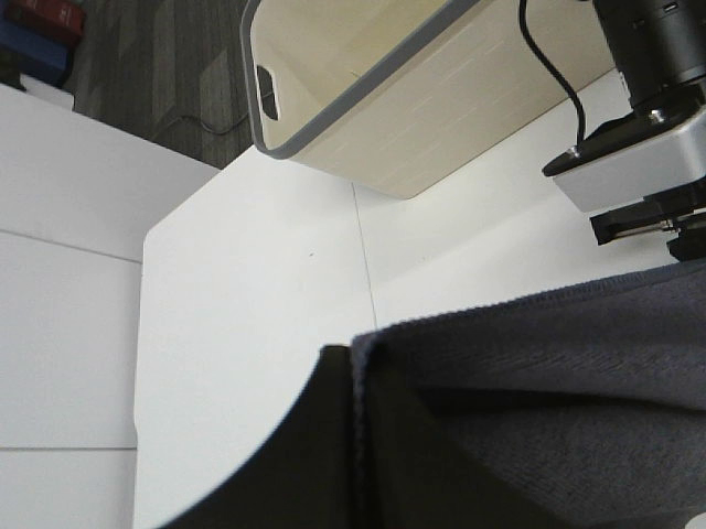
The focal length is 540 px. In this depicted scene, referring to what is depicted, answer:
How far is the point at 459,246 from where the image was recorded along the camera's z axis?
61.1cm

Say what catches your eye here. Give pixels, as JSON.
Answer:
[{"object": "towel", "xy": [552, 386]}]

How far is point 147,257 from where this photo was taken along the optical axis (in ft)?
3.768

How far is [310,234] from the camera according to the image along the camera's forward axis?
0.798 metres

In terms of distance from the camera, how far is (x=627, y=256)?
485 mm

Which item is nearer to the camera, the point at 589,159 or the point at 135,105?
the point at 589,159

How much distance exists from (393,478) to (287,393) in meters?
0.705

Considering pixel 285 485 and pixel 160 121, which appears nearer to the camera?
pixel 285 485

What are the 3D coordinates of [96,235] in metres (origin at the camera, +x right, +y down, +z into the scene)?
(-0.527, -0.011, 1.138)

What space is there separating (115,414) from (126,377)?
0.074 meters

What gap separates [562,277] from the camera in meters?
0.521

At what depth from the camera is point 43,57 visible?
13.635ft

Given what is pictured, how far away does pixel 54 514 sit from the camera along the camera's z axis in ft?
2.800

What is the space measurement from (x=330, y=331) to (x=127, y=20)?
12.823 ft

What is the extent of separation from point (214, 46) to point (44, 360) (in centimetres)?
223.3

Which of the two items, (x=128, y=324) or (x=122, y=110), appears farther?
(x=122, y=110)

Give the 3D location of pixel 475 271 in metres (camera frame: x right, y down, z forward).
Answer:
(0.135, 0.034, 0.588)

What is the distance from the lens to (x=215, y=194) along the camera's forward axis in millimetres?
1018
